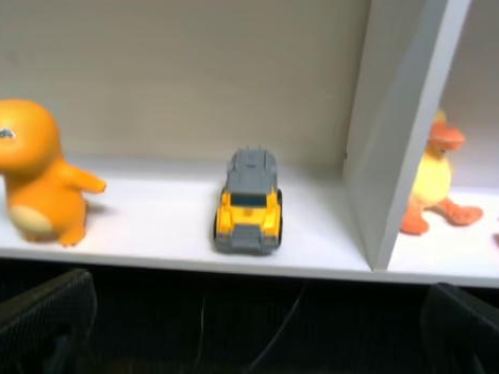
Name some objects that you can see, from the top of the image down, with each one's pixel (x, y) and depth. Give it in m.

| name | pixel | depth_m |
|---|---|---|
| yellow duck plush toy | [431, 186] | 0.344 |
| yellow toy truck | [248, 218] | 0.294 |

